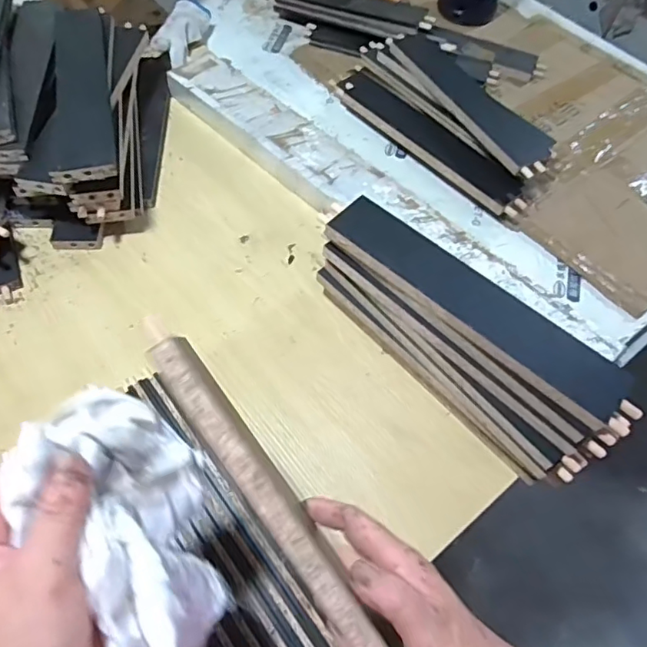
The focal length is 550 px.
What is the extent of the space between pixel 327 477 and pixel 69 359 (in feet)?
0.957

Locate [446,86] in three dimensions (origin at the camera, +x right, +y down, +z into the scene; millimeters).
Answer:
(166, -324, 751)

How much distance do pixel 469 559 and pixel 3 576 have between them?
1.322 metres

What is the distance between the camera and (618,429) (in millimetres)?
439

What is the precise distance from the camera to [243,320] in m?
0.598

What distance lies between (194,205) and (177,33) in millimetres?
310

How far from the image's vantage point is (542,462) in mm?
475

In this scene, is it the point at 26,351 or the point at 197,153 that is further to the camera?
the point at 197,153

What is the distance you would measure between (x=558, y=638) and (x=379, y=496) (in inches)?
41.93

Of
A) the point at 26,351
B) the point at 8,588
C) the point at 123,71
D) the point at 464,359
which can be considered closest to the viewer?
the point at 8,588

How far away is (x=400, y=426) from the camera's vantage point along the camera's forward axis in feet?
1.791

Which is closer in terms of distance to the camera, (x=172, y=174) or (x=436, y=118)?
(x=172, y=174)

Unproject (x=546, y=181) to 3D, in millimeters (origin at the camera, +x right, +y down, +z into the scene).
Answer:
(302, -194, 759)

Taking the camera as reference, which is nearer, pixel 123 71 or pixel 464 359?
pixel 464 359

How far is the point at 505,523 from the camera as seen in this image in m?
1.360

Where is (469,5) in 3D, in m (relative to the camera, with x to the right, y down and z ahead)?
(0.240, -0.529, 0.914)

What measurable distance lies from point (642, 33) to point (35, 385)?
81.56 inches

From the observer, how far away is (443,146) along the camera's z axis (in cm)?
73.4

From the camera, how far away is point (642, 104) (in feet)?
2.884

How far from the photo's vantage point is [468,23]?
37.07 inches

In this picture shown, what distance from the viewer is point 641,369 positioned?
156.6 centimetres

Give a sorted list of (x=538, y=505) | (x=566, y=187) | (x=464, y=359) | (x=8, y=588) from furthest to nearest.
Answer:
(x=538, y=505)
(x=566, y=187)
(x=464, y=359)
(x=8, y=588)

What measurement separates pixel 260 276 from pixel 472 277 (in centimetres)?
24.4
